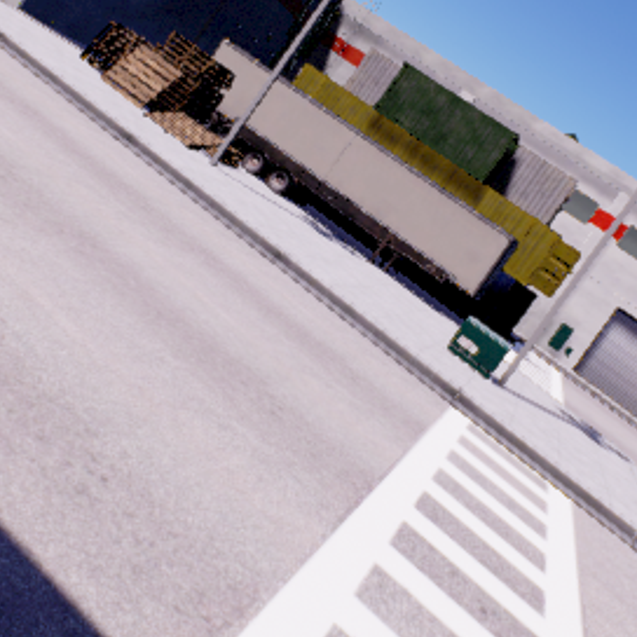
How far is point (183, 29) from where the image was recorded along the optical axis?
35.5 m

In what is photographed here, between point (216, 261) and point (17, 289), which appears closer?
point (17, 289)

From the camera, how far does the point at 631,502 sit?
17662 mm

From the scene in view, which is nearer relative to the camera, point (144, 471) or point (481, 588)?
point (144, 471)

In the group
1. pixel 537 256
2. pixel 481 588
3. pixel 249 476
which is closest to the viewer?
pixel 249 476

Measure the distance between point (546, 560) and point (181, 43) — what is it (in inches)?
789

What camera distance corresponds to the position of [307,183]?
2759 cm

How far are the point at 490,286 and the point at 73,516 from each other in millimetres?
28437

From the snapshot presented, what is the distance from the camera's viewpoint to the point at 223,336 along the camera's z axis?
1056 cm

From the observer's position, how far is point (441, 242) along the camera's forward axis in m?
29.2

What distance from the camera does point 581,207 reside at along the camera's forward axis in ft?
138

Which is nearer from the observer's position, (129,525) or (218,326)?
(129,525)

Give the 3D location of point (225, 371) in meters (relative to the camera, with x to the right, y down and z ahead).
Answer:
(-1.10, 0.55, 9.48)

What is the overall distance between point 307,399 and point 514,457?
6.52m

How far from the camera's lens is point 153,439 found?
6.97 metres

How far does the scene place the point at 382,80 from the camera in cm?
3665

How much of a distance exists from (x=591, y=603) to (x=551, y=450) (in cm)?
654

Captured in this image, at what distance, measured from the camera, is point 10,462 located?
18.0 feet

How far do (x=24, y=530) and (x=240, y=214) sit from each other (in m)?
13.8

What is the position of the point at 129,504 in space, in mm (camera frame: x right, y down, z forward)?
(-1363, 1295, 5942)

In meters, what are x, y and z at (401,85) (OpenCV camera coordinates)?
(3.96, -11.11, 33.84)

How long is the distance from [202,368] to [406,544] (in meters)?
2.97

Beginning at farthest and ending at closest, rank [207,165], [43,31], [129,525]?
[43,31] → [207,165] → [129,525]
